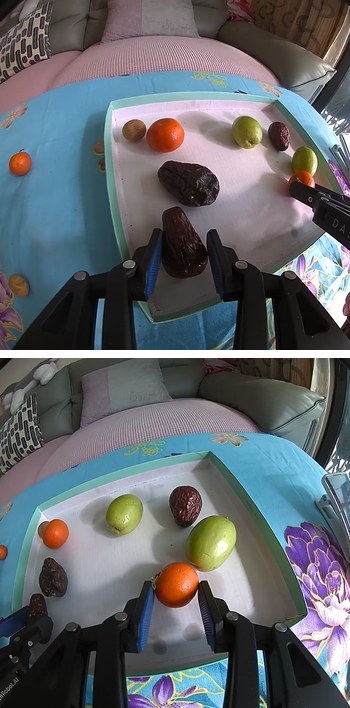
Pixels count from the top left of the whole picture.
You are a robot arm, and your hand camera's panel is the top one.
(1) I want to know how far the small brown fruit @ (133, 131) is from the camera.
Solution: That's 16.9cm.
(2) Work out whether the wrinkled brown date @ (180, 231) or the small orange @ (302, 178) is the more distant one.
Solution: It would be the small orange.
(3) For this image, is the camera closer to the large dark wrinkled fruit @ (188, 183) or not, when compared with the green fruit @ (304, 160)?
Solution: yep
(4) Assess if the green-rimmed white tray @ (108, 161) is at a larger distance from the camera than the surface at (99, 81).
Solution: nope
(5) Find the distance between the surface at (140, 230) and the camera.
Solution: Close to 13.4cm.
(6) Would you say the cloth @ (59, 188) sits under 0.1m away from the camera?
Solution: nope
